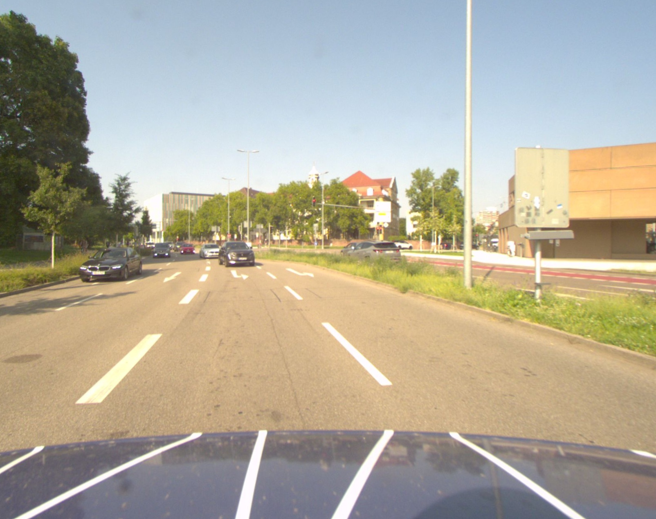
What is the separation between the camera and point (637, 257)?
30774 millimetres

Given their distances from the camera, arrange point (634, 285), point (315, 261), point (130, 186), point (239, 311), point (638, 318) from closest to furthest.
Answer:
point (638, 318) → point (239, 311) → point (634, 285) → point (315, 261) → point (130, 186)

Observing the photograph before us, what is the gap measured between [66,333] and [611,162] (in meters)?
32.3

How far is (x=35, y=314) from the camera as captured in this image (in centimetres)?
815

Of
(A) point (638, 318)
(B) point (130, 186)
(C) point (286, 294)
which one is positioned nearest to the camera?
(A) point (638, 318)

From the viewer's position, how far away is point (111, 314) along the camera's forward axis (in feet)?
27.3

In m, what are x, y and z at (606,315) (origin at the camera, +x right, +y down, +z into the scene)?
(4.67, 0.95, 7.48)

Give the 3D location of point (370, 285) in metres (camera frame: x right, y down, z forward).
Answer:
(1.30, 0.91, 13.55)

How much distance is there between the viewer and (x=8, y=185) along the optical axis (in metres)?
19.0

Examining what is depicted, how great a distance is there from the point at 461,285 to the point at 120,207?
2422cm

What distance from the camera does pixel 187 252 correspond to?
4535 cm

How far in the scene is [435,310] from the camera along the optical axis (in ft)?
30.0

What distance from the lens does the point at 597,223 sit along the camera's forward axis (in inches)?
1231

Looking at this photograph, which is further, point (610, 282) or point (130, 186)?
point (130, 186)

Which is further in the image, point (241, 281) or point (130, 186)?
point (130, 186)

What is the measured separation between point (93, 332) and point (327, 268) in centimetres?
1401

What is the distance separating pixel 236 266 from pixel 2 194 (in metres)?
15.4

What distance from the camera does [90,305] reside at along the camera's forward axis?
941 cm

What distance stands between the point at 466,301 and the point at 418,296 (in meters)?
1.83

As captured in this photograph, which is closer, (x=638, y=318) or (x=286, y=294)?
(x=638, y=318)

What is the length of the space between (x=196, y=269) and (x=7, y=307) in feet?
40.5

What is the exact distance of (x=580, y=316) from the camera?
7.72 meters

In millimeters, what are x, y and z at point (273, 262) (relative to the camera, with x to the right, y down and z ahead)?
(-4230, 241, 26927)
